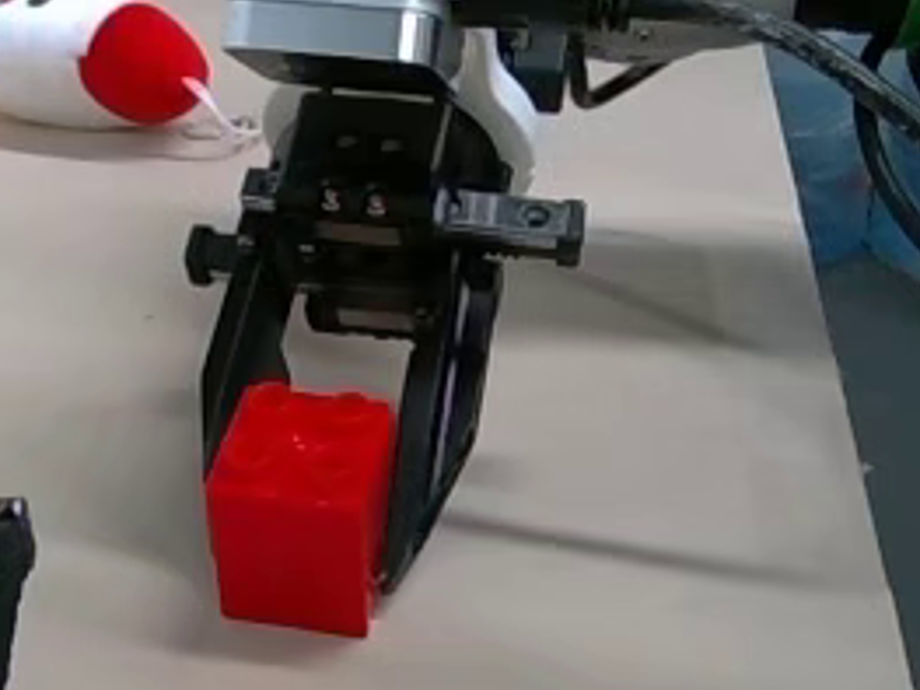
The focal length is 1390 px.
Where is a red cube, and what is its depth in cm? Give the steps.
Location: (306, 460)
Opposite edges: (277, 625), (311, 393)
Size in pixels = √((311 - 277)² + (625 - 393)²) = 234 px
Actual size ≈ 4.7 cm
Depth = focal length × actual size / size in pixels = 1390 × 4.7 / 234 = 27.9 cm
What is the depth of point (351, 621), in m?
0.274
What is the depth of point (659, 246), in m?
0.421
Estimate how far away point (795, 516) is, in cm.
30.7
